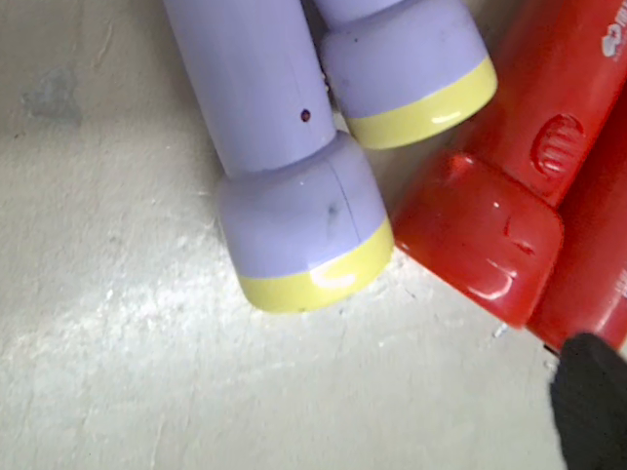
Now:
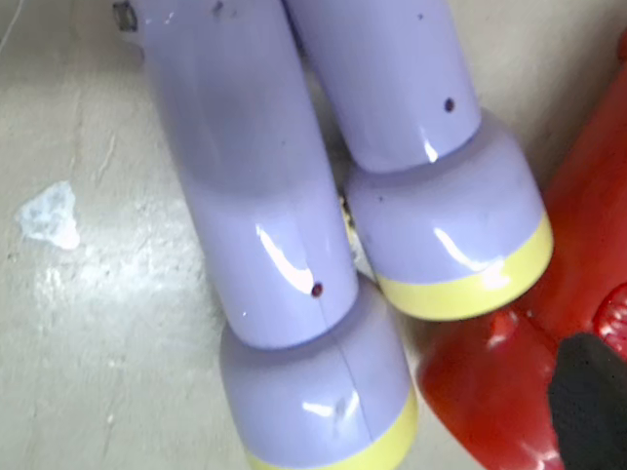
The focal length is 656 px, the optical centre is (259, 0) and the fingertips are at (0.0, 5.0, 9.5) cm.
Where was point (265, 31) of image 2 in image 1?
out of view
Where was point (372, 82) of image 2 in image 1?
out of view
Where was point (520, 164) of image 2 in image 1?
[463, 10]
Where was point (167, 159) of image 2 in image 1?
[161, 35]
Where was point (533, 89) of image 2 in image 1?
out of view
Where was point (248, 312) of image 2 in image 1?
[241, 142]
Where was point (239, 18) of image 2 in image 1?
out of view
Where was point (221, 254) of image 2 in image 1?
[216, 90]
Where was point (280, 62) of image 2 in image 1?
out of view
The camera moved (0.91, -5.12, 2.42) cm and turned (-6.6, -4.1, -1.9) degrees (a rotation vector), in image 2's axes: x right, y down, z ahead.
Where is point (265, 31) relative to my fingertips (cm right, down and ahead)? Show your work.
Match in image 1: out of view, so can't triangulate
Depth ~ 14.5 cm
Right of the camera = (x - centre x) * depth / focal length = (265 - 259) * 14.5 / 656 = 0.1 cm
Down from the camera = (y - centre y) * depth / focal length = (31 - 0) * 14.5 / 656 = 0.7 cm
Offset = (right, down, depth) - fingertips = (0.1, 0.7, 14.5) - (0.0, 5.0, 9.5) = (0.1, -4.3, 5.0) cm
Between the fingers? no
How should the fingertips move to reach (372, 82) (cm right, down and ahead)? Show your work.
Match in image 1: out of view, so can't triangulate
Depth ~ 14.9 cm
Right of the camera = (x - centre x) * depth / focal length = (372 - 259) * 14.9 / 656 = 2.6 cm
Down from the camera = (y - centre y) * depth / focal length = (82 - 0) * 14.9 / 656 = 1.9 cm
Offset = (right, down, depth) - fingertips = (2.6, 1.9, 14.9) - (0.0, 5.0, 9.5) = (2.6, -3.1, 5.4) cm
Between the fingers? no
